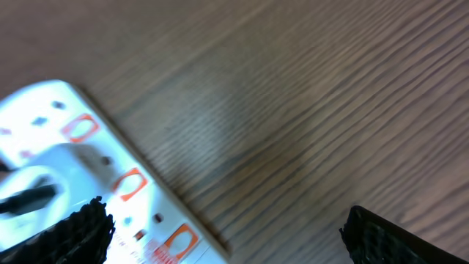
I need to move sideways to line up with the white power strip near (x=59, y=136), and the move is 122 millimeters to the left.
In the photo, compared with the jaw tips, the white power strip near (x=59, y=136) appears higher.
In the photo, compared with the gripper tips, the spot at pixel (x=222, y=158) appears higher.
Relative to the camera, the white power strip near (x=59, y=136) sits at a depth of 167 millimeters.
